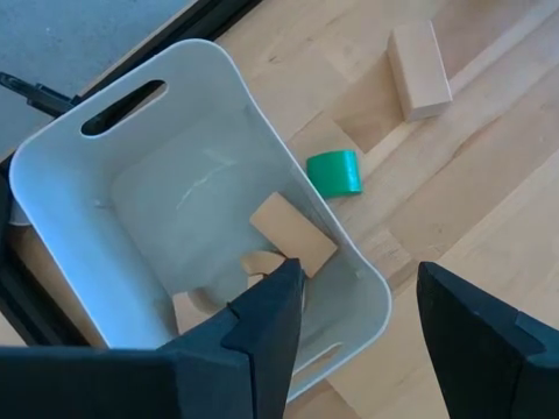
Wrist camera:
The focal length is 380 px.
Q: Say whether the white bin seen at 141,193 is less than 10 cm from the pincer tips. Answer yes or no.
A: no
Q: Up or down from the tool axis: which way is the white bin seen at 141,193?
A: down
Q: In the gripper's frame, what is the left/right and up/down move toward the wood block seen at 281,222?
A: 4.3 cm to the left; 4.1 cm down
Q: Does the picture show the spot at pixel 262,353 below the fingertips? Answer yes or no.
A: yes
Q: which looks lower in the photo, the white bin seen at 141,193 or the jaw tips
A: the jaw tips
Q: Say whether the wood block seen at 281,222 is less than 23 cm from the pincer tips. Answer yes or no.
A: yes
